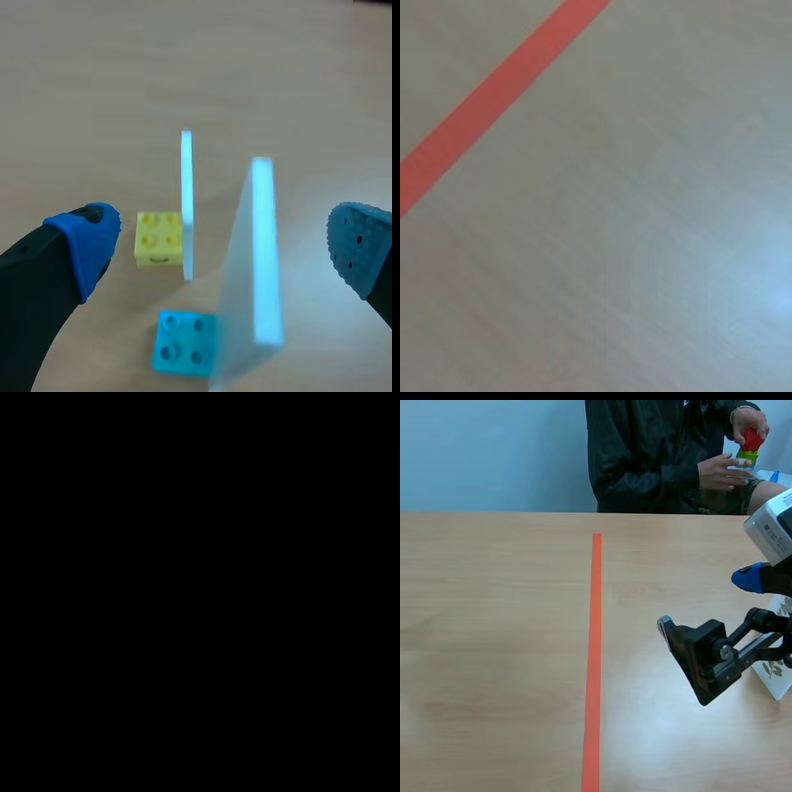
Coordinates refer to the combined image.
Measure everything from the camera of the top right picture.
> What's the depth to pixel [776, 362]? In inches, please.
About 11.4 inches
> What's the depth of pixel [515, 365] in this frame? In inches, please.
About 11.2 inches
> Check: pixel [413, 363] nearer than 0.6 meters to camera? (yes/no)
Yes
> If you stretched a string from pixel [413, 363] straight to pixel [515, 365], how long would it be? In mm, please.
About 43 millimeters
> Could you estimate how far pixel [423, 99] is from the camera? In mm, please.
About 326 millimeters
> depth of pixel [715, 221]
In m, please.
About 0.310 meters
